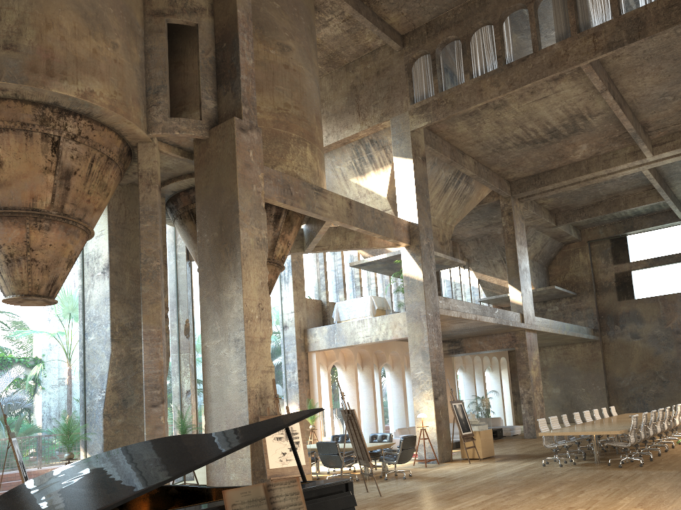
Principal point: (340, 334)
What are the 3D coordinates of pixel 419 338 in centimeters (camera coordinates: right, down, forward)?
(205, 11, 1517)

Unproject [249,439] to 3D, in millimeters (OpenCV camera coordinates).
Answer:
(-385, 444, 2458)

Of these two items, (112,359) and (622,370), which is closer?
(112,359)

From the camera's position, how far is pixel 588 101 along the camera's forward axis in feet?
52.2

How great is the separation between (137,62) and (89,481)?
920cm

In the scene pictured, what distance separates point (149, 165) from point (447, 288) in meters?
18.3

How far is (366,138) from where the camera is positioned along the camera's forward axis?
17.1 meters

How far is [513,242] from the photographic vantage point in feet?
70.0

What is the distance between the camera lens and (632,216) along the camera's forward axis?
2694cm

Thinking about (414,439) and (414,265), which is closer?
(414,439)

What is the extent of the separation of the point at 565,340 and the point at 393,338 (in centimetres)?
1358

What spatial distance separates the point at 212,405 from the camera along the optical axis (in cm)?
962

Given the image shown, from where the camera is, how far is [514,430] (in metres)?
22.4

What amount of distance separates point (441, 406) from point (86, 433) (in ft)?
27.6

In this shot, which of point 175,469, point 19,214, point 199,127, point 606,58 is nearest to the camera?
point 175,469

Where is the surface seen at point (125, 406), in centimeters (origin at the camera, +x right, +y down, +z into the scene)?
(-428, 144, 1162)

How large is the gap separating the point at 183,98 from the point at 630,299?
76.0 ft

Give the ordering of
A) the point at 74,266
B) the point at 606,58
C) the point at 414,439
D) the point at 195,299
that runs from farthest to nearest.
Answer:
the point at 195,299
the point at 74,266
the point at 606,58
the point at 414,439

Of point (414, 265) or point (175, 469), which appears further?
point (414, 265)

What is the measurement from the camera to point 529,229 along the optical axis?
25.7m

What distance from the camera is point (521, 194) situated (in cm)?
2141

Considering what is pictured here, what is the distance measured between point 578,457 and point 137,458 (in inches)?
521

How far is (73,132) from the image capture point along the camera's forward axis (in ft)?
29.5
